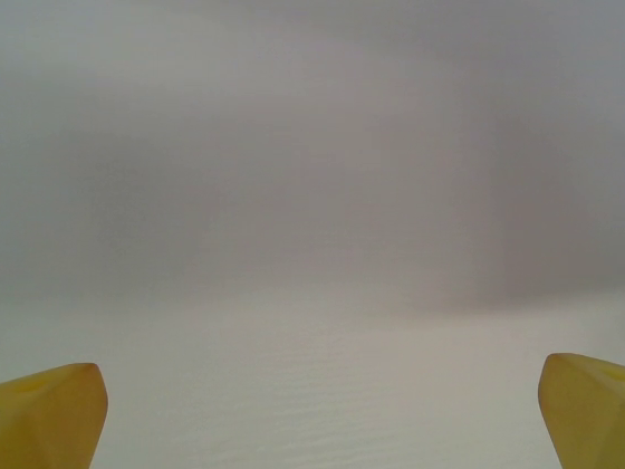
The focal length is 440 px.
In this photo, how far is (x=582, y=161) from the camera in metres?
0.333

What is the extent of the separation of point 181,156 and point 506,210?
20.8 centimetres

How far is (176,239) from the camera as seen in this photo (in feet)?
0.663

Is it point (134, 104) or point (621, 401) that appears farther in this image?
point (134, 104)

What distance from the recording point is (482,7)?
0.333 m

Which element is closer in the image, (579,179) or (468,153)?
(468,153)

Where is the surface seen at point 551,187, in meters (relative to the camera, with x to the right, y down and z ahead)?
(0.171, -0.034, 0.313)

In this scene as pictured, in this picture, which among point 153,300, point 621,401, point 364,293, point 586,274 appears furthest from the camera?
point 586,274

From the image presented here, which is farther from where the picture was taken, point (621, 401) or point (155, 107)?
point (155, 107)

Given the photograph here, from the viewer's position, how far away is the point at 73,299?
0.180 m

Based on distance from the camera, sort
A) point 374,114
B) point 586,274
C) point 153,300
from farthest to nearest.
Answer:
point 586,274 > point 374,114 > point 153,300

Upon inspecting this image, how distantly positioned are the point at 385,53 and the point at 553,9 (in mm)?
197

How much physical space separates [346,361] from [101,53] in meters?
0.194

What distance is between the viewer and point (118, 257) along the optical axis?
0.190m

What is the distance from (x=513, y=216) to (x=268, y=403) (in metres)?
0.199

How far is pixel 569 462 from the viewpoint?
0.280ft

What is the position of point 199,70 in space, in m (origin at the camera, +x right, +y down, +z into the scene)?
(-0.060, -0.086, 0.226)

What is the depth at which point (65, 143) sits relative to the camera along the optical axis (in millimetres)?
192

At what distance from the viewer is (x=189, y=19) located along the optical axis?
0.759ft

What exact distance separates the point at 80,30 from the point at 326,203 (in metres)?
0.149

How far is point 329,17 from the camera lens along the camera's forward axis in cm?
27.0

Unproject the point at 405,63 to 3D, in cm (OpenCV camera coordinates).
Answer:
(6.2, -11.3, 28.6)

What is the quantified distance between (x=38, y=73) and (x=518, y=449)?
314mm
